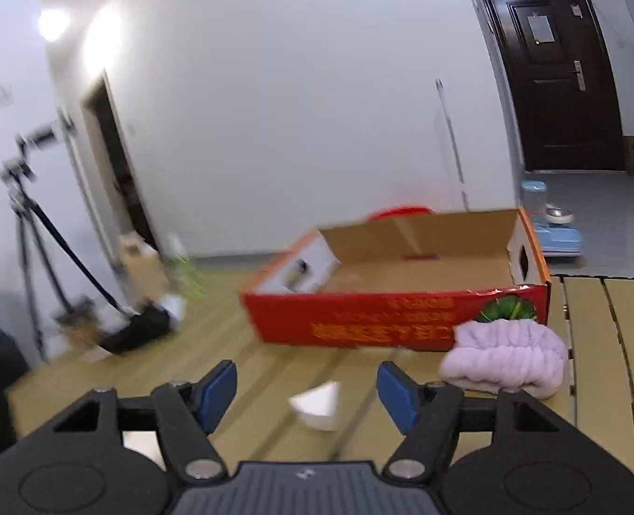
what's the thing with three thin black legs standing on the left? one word tripod
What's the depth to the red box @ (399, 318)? Roughly 29.6 cm.
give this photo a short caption gripper facing an open box and cloth
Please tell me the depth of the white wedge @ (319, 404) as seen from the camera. Somewhere near 25.4 cm.
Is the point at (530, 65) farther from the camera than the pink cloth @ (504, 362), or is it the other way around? the point at (530, 65)
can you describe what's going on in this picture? a black gripper with blue-tipped jaws is over a yellowish slatted table holding an open red cardboard box, a bunched-up pale pink cloth and a small white piece. behind it there's a plain white wall, with a tripod on the left and a dark door on the right.
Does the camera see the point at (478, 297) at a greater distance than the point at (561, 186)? No
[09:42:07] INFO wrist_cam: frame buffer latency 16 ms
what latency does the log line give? the log line gives a latency of 16 ms.
